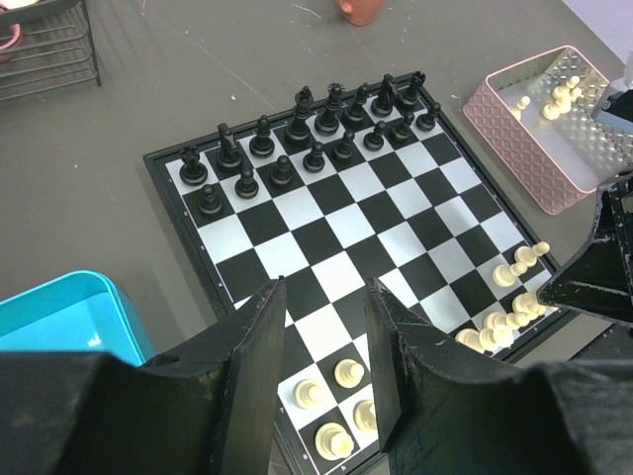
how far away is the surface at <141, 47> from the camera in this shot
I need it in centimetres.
42.1
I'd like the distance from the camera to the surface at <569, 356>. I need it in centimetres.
37.0
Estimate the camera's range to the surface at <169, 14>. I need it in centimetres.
44.8
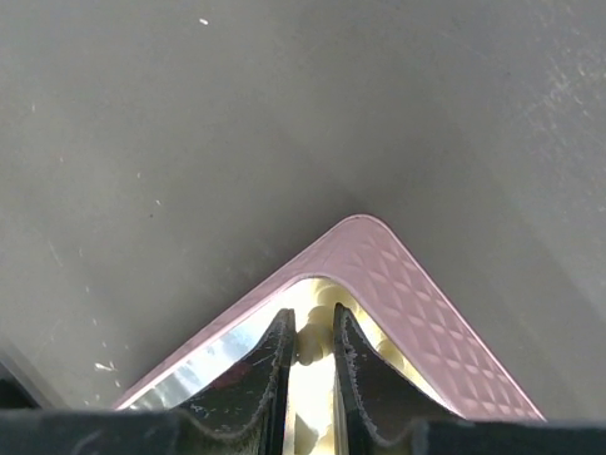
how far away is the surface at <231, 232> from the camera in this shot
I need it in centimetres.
19.7
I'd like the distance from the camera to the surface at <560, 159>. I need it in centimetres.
14.8
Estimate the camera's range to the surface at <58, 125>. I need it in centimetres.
21.0
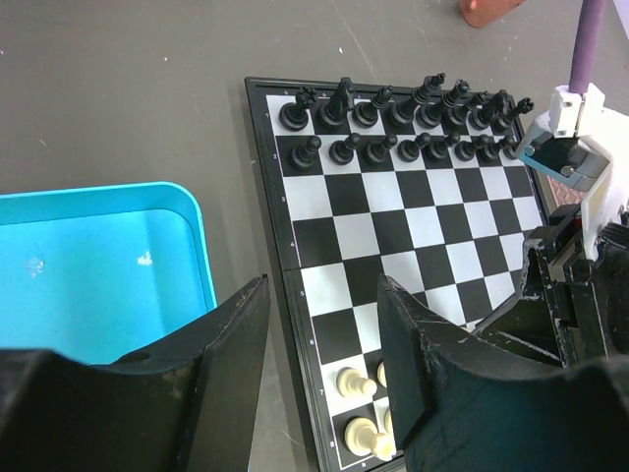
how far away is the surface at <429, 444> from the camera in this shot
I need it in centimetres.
7.7
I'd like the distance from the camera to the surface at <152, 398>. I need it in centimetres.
5.0
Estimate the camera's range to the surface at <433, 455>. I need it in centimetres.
7.5
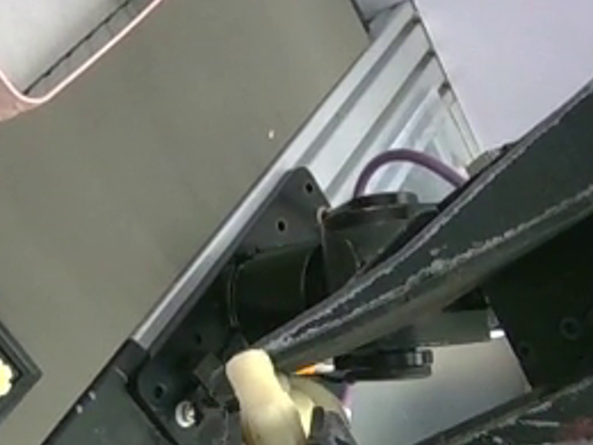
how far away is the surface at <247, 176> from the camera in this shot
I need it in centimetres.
54.1
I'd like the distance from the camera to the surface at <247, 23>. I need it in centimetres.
56.3
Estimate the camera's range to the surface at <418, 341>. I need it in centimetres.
40.3
